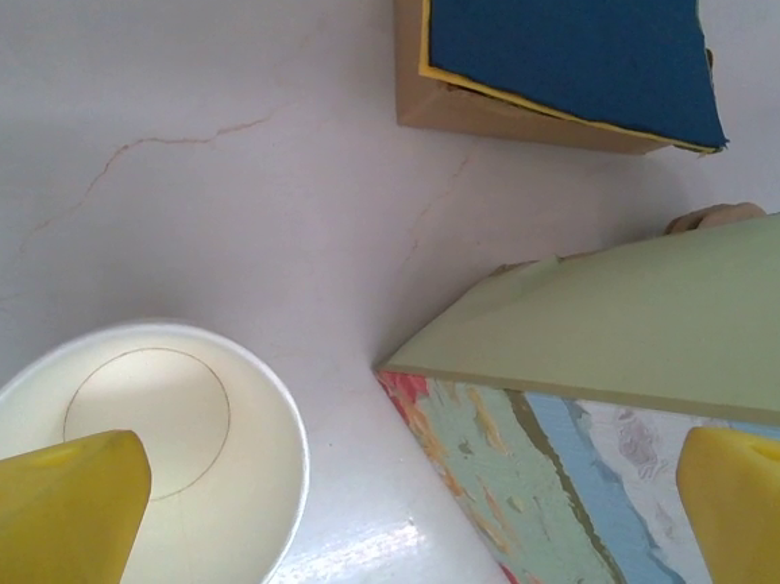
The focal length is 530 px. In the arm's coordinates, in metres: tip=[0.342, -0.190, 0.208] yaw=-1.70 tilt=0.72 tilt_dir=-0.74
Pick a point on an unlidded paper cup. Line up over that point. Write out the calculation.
Unlidded paper cup: pixel (217, 422)
Where the gripper would land: (303, 404)
Gap right in the picture ≈ -0.014 m
Gap up in the picture ≈ -0.018 m
Picture right, in the arm's axes = (cos(yaw), sin(yaw)) = (cos(-1.70), sin(-1.70)) = (-0.129, -0.992)
Picture up, in the arm's axes = (-sin(yaw), cos(yaw)) = (0.992, -0.129)
Move = gap right × picture right + gap up × picture up = -0.014 × (-0.129, -0.992) + (-0.018) × (0.992, -0.129) = (-0.016, 0.016) m
Goal = tip + move = (0.342, -0.190) + (-0.016, 0.016) = (0.326, -0.174) m
Length of the move = √((-0.016)² + 0.016²) = 0.023 m
Already lined up (within 0.02 m)? 0.023 ≥ 0.02, so no
